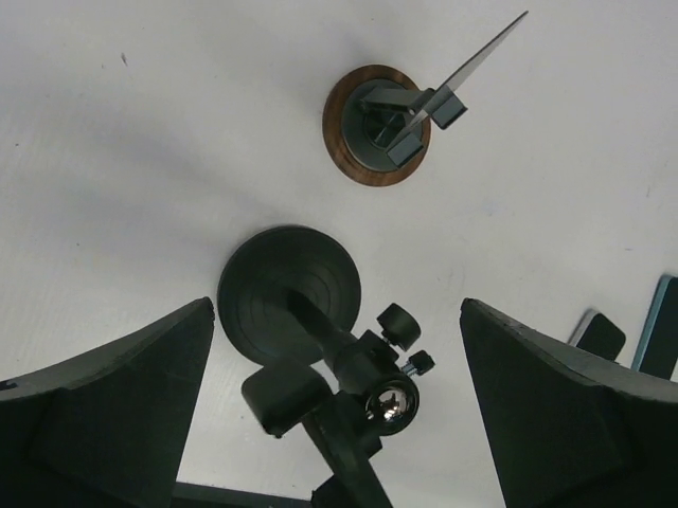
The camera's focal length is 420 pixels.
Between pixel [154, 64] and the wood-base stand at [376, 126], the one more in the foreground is pixel [154, 64].
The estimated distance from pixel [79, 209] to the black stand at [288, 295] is 15.0 centimetres.
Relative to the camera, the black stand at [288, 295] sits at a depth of 31.2 centimetres.
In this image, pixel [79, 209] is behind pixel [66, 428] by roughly 19.6 centimetres.
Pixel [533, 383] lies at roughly 9.4 centimetres from the camera.
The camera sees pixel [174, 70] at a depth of 27.4 centimetres.
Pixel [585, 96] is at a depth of 40.8 centimetres.
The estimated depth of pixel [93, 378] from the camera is 7.9 centimetres.
